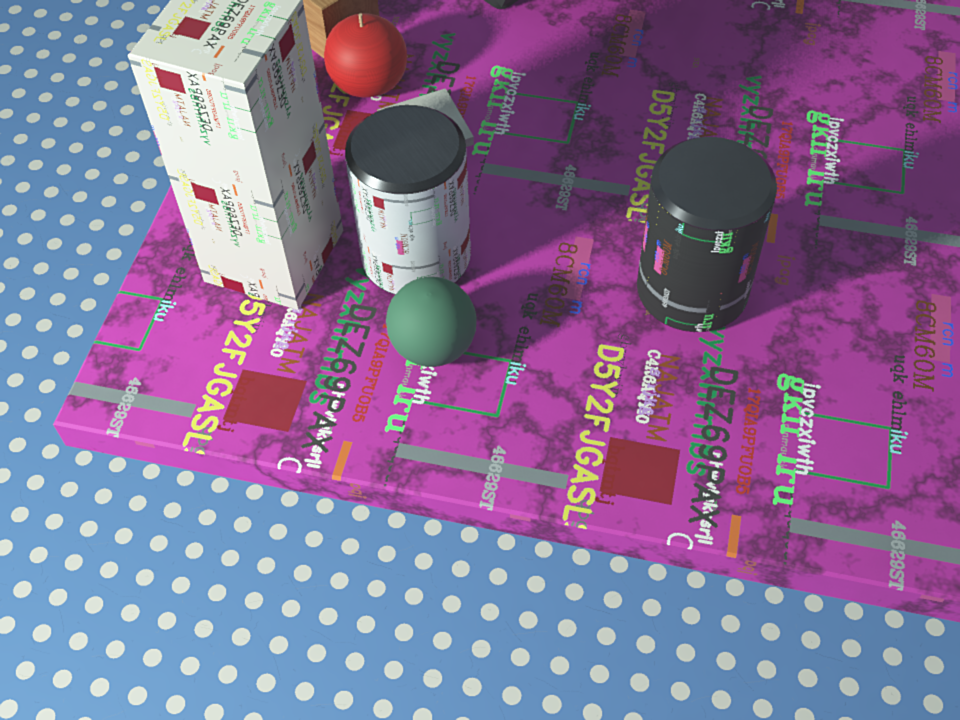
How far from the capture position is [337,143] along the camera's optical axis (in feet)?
2.939

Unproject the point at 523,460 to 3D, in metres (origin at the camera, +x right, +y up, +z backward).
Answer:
(0.026, -0.061, -0.744)

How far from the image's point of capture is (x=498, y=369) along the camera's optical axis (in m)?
0.781

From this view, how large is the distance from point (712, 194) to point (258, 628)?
3.513 ft

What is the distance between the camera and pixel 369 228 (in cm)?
76.7

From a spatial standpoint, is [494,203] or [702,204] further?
[494,203]

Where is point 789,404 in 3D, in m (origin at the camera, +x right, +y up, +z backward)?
(0.193, -0.028, -0.762)

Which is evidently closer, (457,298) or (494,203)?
(457,298)

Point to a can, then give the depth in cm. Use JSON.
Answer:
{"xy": [704, 232], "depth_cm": 70.9}

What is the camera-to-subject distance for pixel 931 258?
32.46 inches

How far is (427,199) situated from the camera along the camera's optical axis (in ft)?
2.409

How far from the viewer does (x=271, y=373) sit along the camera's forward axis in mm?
783

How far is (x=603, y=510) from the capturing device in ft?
2.375

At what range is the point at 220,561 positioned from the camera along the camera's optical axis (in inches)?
64.80

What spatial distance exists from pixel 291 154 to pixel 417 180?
0.077 meters

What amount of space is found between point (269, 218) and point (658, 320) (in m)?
0.257

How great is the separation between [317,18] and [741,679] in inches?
39.91

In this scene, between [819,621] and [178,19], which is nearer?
[178,19]
